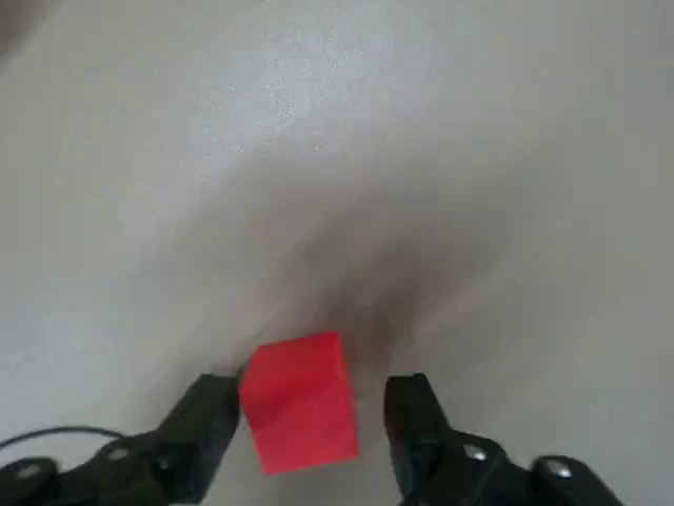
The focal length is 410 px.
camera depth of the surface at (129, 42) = 144 millimeters
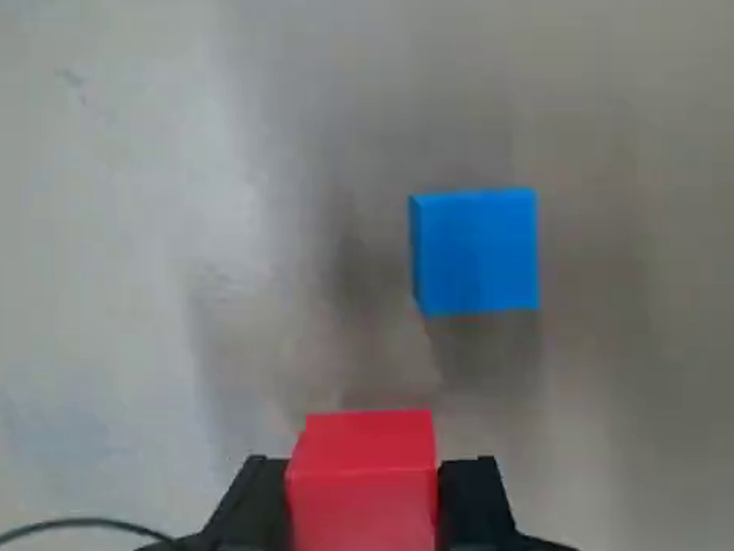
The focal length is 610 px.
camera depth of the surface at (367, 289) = 211 millimeters
